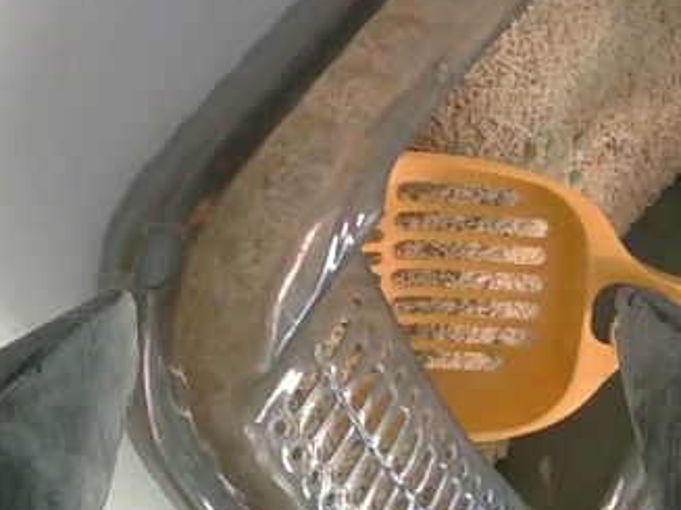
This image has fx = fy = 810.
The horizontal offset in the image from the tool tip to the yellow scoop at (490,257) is 38 mm to the right.
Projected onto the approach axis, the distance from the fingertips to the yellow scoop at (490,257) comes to 84 mm.
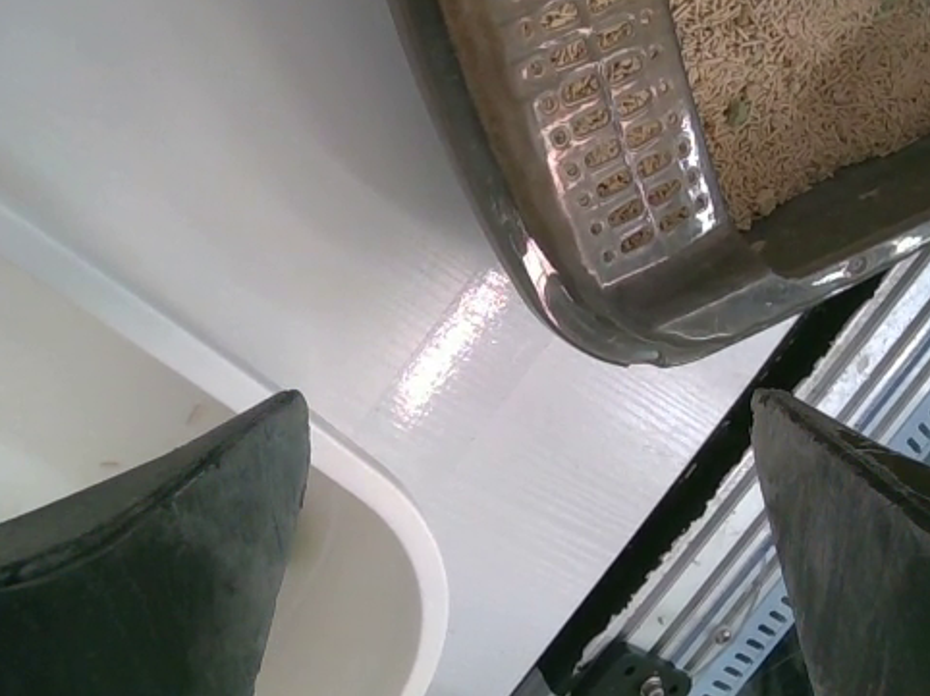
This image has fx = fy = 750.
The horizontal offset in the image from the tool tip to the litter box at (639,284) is 34 mm to the right.
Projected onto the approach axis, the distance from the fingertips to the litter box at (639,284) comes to 77 mm.
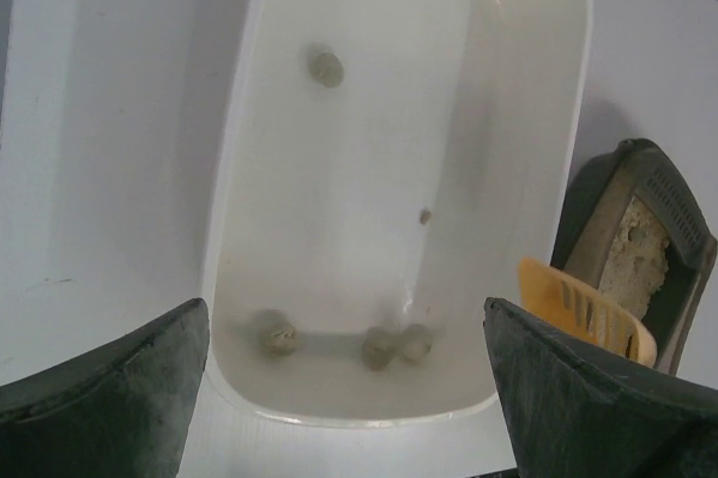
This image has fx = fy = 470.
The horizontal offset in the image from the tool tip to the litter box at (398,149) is 50 mm to the right.
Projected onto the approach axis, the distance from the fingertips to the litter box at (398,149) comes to 296 mm.
